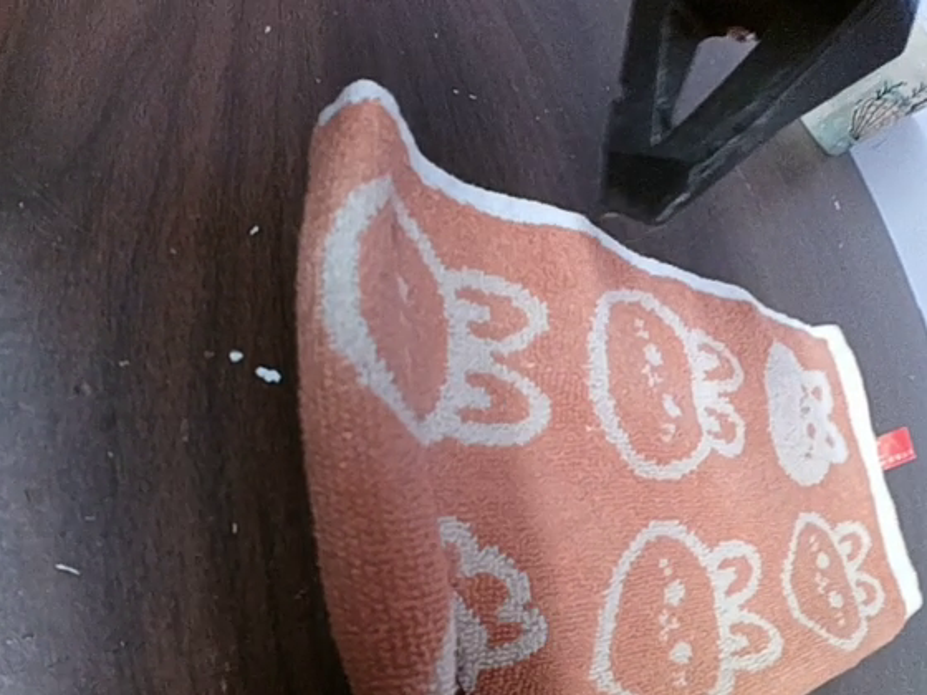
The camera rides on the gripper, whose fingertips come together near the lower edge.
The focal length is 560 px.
distance, fingertips to the towel at pixel (605, 513) = 5.6 cm
